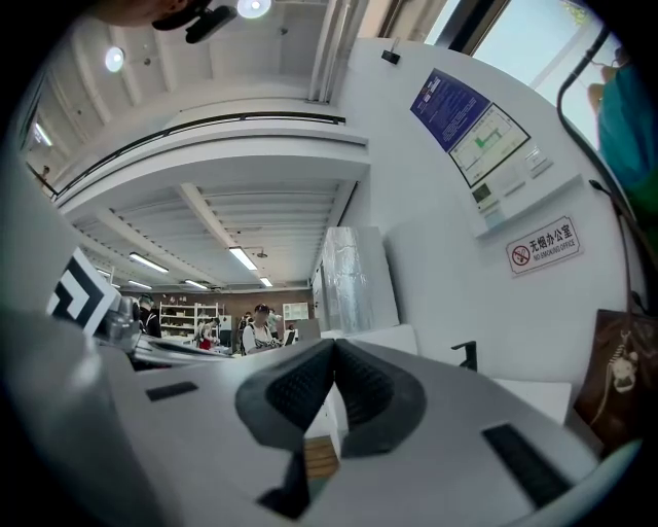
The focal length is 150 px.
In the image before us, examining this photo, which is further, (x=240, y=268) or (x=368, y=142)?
(x=240, y=268)

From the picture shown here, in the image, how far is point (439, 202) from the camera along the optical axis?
0.648 m

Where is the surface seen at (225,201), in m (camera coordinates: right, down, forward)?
(-1.464, -0.829, 1.782)

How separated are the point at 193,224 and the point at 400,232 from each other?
3.028m

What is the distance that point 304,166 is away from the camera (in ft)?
4.055

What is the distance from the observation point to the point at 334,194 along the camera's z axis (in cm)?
201.8

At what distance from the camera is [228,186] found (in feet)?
5.169

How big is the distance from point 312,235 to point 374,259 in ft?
7.269

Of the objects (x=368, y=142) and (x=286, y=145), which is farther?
(x=368, y=142)

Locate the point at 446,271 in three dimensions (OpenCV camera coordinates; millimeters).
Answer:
(532, 42, 635)

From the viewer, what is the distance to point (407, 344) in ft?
2.483

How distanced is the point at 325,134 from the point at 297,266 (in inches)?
146.21

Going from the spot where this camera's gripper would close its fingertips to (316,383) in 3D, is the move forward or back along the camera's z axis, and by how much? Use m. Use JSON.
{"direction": "back", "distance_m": 0.024}

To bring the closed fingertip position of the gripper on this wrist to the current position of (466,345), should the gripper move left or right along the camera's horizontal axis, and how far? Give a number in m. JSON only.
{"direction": "right", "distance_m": 0.470}

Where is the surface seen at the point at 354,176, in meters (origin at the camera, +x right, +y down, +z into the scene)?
(0.206, -0.852, 1.421)

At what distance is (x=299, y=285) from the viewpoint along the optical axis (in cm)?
603.0

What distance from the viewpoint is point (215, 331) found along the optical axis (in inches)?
186.10

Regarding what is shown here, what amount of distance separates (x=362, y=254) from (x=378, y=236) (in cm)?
20.1

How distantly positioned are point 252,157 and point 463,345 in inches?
68.49

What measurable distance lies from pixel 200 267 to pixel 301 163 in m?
4.396

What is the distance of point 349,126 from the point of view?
1740 mm

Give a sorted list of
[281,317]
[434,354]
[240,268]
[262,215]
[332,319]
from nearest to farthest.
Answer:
[434,354], [332,319], [262,215], [240,268], [281,317]

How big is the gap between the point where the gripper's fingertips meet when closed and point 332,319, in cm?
101.6

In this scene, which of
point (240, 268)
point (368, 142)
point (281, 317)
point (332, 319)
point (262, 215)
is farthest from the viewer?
point (281, 317)

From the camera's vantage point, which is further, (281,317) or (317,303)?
(281,317)

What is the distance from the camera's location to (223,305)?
5385 mm

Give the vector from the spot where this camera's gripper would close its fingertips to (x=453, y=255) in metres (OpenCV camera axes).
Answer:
(0.547, -0.082, 0.489)
